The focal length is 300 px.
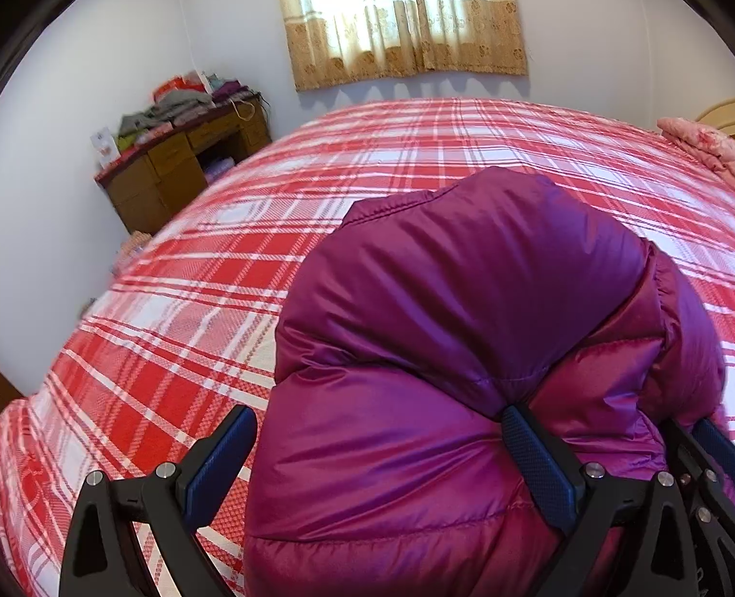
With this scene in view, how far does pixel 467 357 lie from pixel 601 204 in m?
0.264

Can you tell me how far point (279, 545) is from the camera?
0.065 metres

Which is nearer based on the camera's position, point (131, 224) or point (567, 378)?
point (567, 378)

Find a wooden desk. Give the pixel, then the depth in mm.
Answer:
(177, 171), 1091 mm

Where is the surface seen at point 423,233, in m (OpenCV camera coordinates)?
(0.019, -0.023, 0.101)

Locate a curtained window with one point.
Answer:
(403, 32)

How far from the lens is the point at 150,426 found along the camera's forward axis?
133mm

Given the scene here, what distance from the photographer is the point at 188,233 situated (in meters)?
0.321

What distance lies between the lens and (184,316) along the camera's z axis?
200 millimetres

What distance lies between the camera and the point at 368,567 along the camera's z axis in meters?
0.058

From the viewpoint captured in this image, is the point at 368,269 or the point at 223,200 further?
the point at 223,200

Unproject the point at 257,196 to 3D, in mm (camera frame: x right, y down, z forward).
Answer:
(-142, -133, 349)

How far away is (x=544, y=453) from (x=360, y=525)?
0.193 feet

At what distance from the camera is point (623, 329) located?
0.279 ft

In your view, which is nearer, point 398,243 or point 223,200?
point 398,243

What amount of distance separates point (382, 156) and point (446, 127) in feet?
0.654

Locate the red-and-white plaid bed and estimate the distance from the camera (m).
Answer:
[206, 277], 0.234 m

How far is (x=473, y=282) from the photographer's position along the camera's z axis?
0.095 metres

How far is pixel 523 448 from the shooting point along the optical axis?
79 millimetres

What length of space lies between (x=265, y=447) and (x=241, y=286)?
0.486 feet
